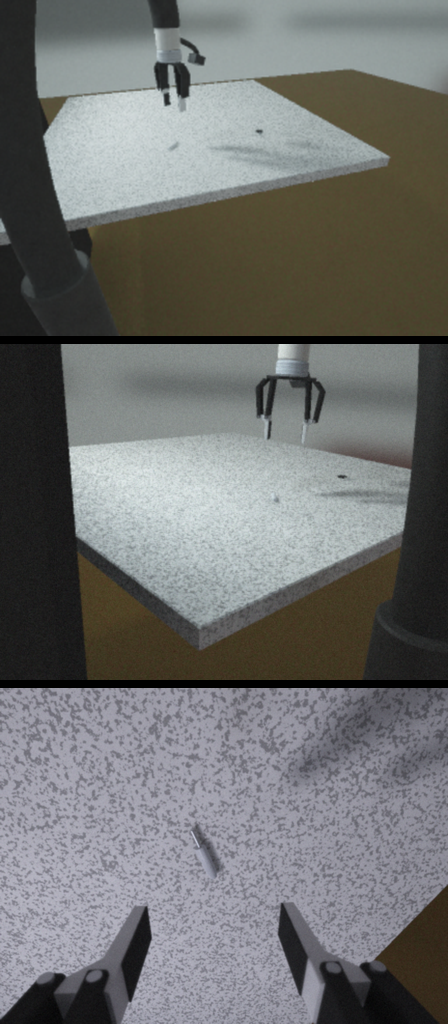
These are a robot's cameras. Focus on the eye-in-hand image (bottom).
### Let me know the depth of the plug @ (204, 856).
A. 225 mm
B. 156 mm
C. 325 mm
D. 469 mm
A.

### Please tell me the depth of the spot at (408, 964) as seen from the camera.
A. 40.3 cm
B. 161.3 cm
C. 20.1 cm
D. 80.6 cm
B.

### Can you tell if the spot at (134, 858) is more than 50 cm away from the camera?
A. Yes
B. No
B.

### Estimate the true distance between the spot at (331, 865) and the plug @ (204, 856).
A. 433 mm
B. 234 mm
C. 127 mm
C.

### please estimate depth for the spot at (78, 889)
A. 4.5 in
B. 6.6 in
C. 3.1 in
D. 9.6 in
D.

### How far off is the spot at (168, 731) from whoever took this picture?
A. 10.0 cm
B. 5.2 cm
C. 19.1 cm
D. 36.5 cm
C.

